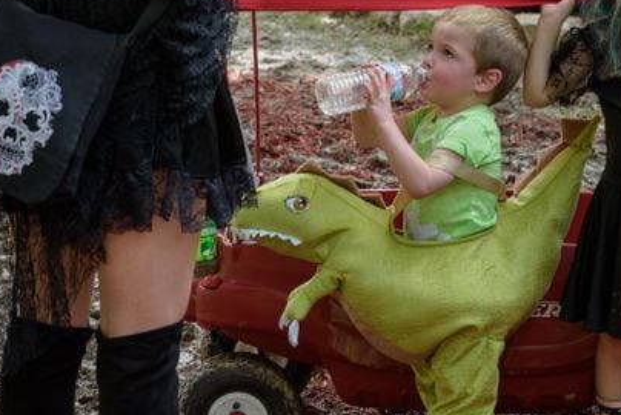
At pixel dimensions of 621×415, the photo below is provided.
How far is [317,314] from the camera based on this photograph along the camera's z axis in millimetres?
3099

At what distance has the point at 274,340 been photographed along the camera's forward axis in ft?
10.3

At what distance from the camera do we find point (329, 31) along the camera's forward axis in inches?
317

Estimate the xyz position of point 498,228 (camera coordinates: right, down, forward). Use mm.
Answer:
(398, 44, 2984)

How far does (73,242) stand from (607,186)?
1248 mm

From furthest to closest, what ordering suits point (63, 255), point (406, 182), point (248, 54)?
point (248, 54) > point (406, 182) > point (63, 255)

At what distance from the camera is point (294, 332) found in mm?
2922

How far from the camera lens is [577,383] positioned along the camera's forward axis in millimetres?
3088

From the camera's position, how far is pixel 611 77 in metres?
2.90

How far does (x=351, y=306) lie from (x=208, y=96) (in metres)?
0.87

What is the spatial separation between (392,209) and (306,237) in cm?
31

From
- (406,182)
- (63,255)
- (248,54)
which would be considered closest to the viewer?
(63,255)

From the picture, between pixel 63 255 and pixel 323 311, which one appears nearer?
pixel 63 255

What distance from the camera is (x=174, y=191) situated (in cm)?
223

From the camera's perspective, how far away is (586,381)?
309 centimetres

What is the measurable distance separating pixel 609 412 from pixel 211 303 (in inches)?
35.4

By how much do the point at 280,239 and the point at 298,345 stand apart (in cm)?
28

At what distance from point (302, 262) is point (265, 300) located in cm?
13

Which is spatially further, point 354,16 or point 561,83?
point 354,16

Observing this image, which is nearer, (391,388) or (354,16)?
(391,388)

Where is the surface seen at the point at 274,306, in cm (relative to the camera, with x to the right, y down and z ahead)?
(-8, 22, 309)

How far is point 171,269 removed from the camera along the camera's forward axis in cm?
232

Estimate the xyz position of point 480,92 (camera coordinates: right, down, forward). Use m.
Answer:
(0.36, -0.24, 3.01)
